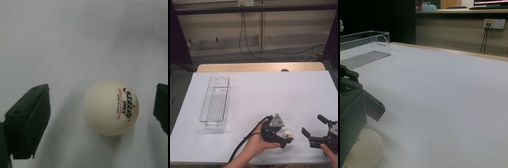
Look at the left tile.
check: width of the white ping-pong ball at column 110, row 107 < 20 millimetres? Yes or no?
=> no
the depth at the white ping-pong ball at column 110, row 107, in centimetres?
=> 9.4 centimetres
